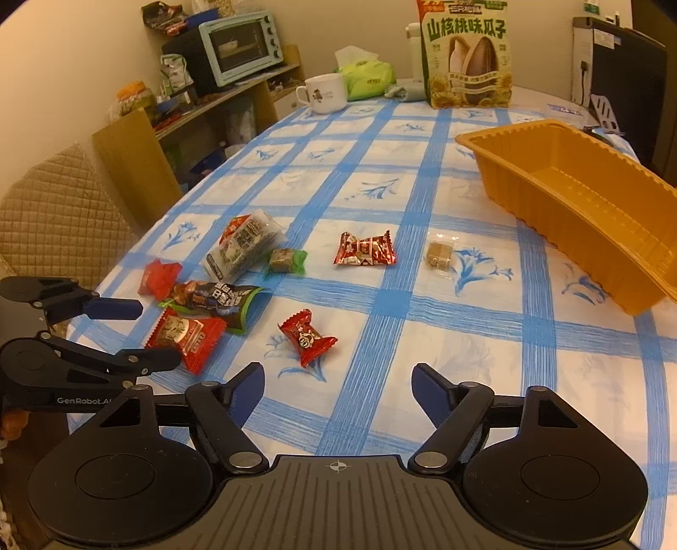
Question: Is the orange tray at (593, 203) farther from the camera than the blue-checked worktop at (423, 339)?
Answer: Yep.

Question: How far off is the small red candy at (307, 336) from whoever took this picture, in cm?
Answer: 22.0

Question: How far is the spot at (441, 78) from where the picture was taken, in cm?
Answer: 49.3

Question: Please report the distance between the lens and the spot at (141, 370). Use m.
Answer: 0.174

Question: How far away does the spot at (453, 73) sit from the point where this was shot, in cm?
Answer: 48.1

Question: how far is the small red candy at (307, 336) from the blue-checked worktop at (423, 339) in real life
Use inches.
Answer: 3.2

